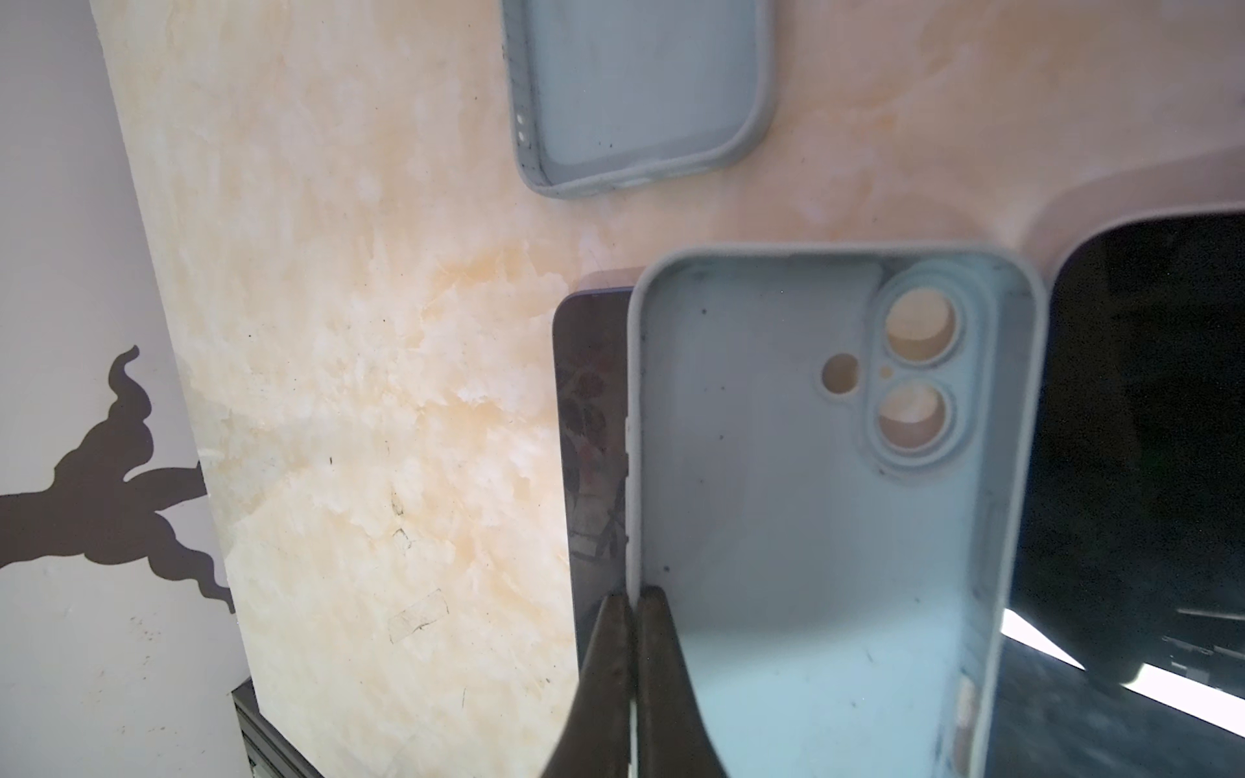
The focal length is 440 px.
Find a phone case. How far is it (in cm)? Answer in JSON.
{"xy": [823, 530], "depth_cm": 9.5}
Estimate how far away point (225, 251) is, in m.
0.267
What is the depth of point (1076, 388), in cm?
7.5
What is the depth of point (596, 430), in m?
0.132
